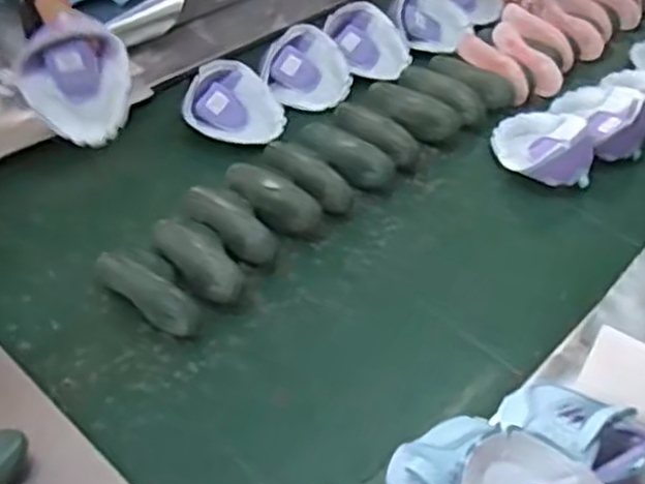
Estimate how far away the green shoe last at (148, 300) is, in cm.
91.1
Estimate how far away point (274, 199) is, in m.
1.034
